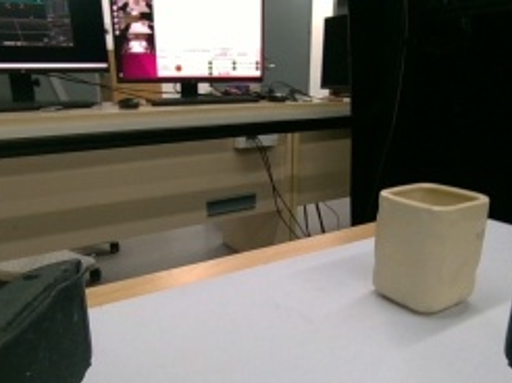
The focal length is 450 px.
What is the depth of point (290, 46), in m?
3.01
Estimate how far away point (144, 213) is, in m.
1.57
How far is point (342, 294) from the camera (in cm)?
47.7
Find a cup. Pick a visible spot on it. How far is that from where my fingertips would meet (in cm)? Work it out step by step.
Where the fingertips would meet: pixel (286, 279), depth ≈ 11.4 cm
Cup: pixel (433, 213), depth ≈ 39.1 cm
Ahead = object depth − fingertip depth = 39.1 − 11.4 = 27.7 cm
Right of the fingertips ≈ 15.1 cm
Down from the fingertips ≈ -3.9 cm
Distance = √(ahead² + right² + down²) = √(27.7² + 15.1² + (-3.9)²) = 31.8 cm
